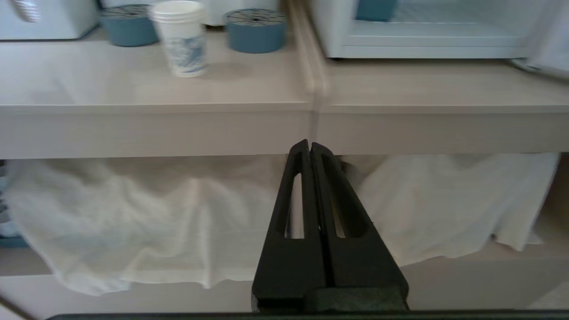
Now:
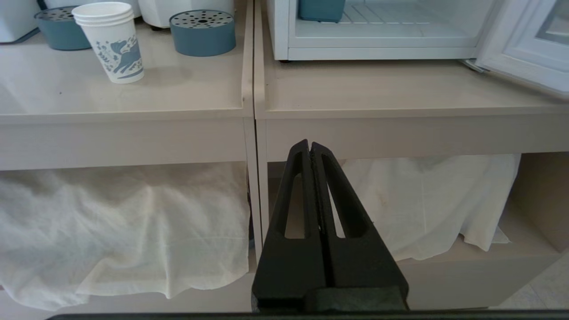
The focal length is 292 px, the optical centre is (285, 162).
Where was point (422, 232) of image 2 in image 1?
[456, 230]
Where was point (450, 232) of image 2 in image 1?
[482, 232]
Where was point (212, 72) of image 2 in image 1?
[268, 68]
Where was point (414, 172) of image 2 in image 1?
[452, 170]
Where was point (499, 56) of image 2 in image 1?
[552, 55]
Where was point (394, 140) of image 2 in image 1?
[444, 135]
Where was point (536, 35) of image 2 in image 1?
out of view
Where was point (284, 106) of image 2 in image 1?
[344, 101]
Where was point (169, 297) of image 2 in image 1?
[207, 286]
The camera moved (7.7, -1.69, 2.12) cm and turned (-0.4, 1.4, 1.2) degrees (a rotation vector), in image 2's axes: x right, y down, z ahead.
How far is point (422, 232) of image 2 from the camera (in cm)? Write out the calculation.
Match in image 1: (456, 230)
Lens distortion: small
Corrected for the turn = (456, 230) rotated by (0.4, -1.4, -1.2) degrees = (448, 223)
Parallax in x = 448 - 422 = 26 px
Pixels from centre = 448 - 285 = 163 px
Depth = (focal length · move right - pixels from centre · move ahead) / parallax = (292 · 7.7 - 163 · 2.12) / 26 = (2248.4 - 345.56) / 26 = 1902.84 / 26 = 73.2 cm
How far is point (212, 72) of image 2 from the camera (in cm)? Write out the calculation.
Match in image 1: (268, 68)
Lens distortion: small
Corrected for the turn = (268, 68) rotated by (0.4, -1.4, -1.2) degrees = (259, 66)
Parallax in x = 259 - 212 = 47 px
Pixels from centre = 259 - 285 = -26 px
Depth = (focal length · move right - pixels from centre · move ahead) / parallax = (292 · 7.7 - (-26) · 2.12) / 47 = (2248.4 - (-55.12)) / 47 = 2303.52 / 47 = 49.0 cm
